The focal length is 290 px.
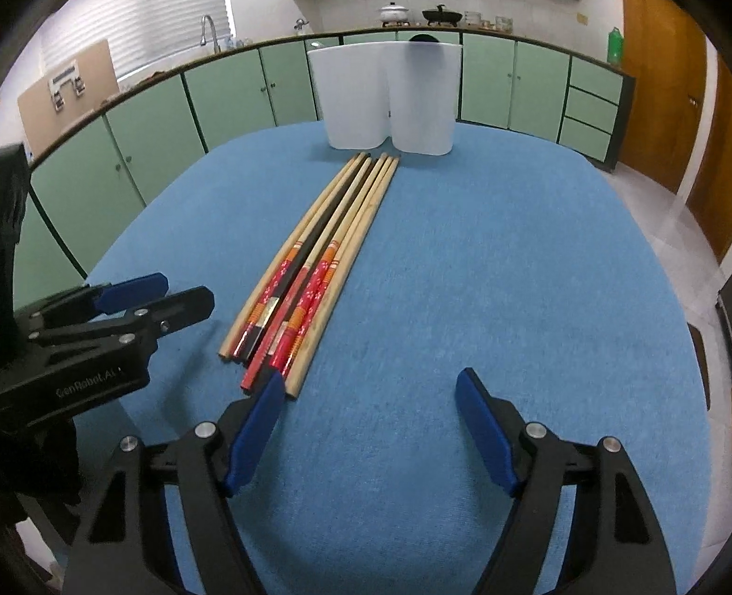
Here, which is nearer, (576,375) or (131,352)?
(131,352)

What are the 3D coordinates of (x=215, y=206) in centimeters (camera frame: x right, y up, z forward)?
(-15.5, 9.4, 25.7)

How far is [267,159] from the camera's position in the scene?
12.41 inches

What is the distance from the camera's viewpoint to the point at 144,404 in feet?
0.42

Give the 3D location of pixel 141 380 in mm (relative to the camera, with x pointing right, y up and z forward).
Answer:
(-94, -34, 90)

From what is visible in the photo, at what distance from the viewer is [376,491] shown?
3.88 inches

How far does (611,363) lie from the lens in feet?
0.38

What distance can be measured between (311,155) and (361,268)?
0.655 ft

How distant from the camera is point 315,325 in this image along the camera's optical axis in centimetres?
14.9

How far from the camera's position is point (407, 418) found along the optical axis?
0.12 metres

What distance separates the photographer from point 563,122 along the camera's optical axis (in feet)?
4.24

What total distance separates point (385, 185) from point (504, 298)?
0.14 metres

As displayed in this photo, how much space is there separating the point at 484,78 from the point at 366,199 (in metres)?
1.96

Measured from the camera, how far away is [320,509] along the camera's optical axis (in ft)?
0.31

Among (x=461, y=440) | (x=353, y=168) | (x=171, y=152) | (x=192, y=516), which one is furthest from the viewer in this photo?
(x=171, y=152)

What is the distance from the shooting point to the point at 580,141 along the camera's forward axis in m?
1.30

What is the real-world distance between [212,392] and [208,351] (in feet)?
0.09

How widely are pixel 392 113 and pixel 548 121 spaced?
1.89m

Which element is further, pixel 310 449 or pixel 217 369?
pixel 217 369

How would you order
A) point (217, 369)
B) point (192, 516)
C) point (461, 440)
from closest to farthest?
1. point (192, 516)
2. point (461, 440)
3. point (217, 369)

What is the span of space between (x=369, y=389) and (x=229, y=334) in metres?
0.09

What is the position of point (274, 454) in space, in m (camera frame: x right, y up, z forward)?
(-0.041, -0.071, 0.111)

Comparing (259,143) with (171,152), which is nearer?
(259,143)
